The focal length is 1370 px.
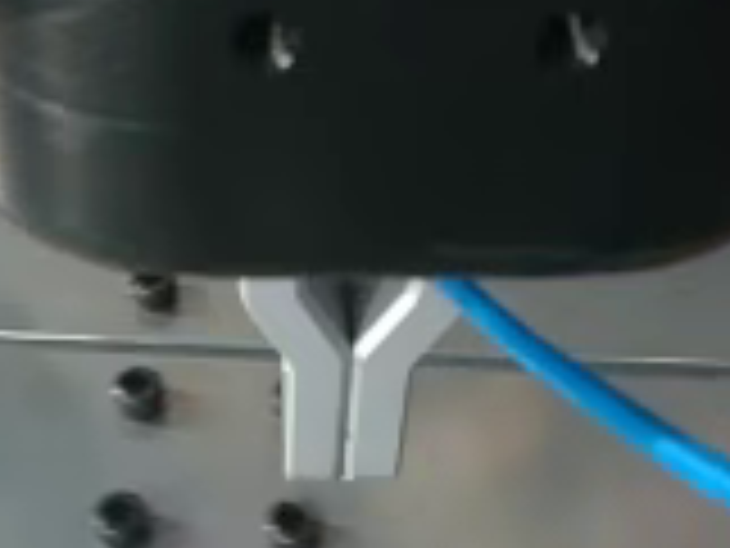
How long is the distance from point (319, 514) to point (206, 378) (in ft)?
0.126

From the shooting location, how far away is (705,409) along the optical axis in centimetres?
26.7

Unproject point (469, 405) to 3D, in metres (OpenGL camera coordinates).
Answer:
(0.020, -0.025, -0.264)

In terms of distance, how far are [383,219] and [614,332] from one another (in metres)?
0.197

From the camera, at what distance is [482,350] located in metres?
0.275

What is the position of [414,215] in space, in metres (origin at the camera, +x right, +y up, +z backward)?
(0.003, 0.004, -0.091)

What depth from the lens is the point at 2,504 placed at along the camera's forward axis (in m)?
0.239

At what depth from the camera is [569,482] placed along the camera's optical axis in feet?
0.828

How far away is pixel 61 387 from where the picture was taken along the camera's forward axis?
260 mm

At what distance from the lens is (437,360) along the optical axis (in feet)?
0.895

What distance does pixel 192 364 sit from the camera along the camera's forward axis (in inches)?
10.49

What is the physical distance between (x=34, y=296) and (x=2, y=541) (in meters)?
0.061

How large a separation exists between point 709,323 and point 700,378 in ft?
0.049

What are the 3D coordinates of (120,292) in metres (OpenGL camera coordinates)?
(-0.050, -0.004, -0.280)

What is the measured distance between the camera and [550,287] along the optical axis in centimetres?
28.9

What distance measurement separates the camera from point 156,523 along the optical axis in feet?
0.784
